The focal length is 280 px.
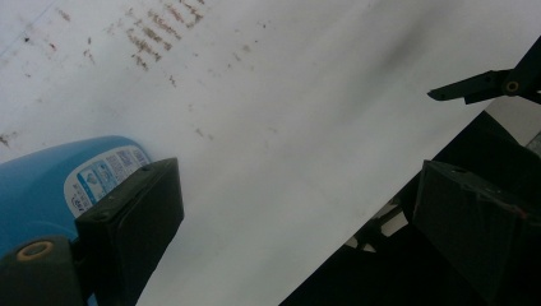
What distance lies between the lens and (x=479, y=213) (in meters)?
0.07

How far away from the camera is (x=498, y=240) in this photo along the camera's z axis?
6.4cm

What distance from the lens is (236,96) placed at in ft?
0.73

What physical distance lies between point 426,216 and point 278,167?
0.508ft

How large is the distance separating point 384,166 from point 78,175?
0.23 m

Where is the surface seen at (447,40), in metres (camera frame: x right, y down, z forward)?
(0.154, -0.099, 0.240)

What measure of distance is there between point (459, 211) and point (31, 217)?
0.459ft

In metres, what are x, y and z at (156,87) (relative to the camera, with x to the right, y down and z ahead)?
(-0.089, -0.051, 0.214)

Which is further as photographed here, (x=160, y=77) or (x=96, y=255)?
(x=160, y=77)

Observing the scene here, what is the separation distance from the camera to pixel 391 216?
0.82 meters

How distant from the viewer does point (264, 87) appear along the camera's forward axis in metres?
0.23

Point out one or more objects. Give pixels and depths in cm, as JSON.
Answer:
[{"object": "white sheet", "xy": [268, 96], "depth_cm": 22.7}]

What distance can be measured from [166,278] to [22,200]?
16.9 cm

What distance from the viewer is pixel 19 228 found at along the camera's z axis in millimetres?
94

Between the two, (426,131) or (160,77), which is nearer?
(160,77)

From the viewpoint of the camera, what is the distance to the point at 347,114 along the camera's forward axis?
0.24 meters

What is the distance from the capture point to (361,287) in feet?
1.24

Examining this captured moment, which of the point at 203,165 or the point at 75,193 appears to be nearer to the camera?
the point at 75,193
